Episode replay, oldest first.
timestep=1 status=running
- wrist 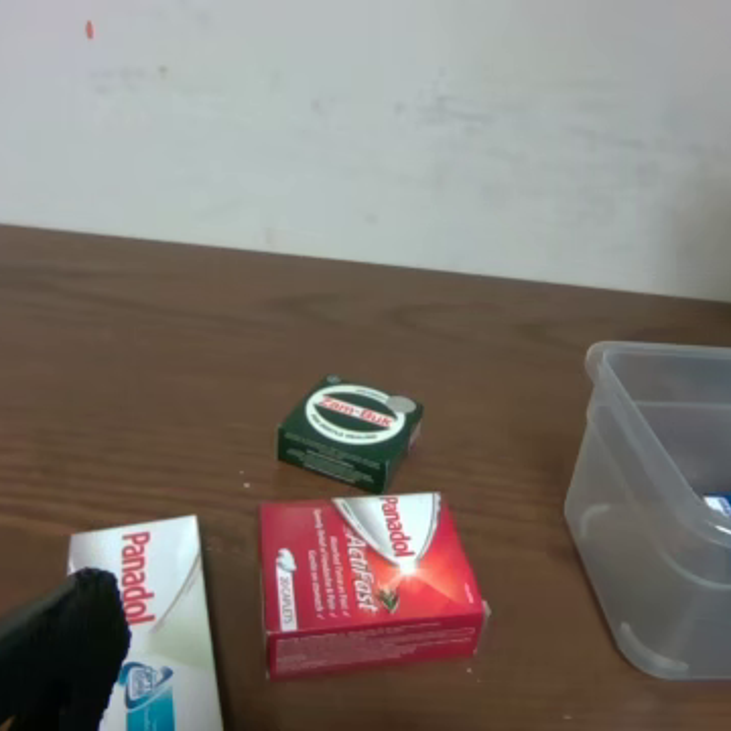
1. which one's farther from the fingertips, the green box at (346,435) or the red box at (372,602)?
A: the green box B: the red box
A
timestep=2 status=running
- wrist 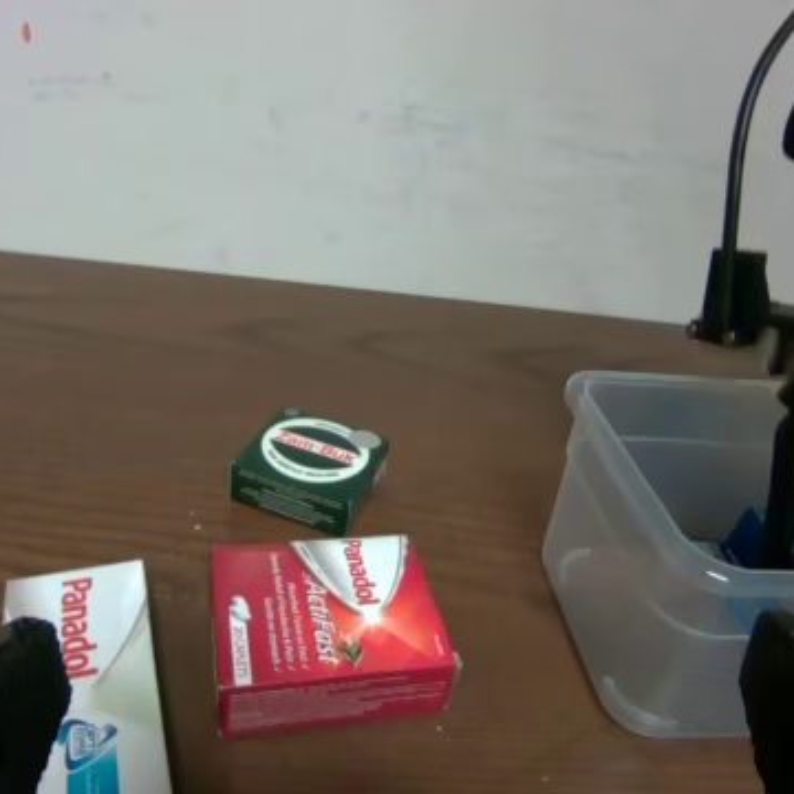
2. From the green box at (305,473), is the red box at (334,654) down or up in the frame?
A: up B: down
B
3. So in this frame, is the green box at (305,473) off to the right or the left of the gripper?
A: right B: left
B
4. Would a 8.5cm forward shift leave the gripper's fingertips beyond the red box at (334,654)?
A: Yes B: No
B
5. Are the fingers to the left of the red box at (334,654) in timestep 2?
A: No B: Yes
A
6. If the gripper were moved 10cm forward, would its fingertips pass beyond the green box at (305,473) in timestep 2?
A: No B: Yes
A
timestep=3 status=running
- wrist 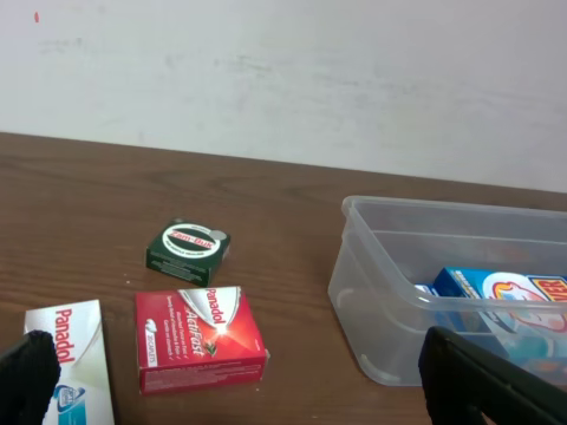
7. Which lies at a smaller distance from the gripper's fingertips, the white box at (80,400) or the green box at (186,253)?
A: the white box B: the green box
A
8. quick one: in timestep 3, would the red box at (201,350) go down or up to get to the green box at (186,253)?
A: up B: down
A
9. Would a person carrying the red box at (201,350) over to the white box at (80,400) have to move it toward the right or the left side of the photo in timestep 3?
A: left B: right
A
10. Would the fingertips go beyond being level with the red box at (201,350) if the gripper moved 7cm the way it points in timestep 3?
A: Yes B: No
B
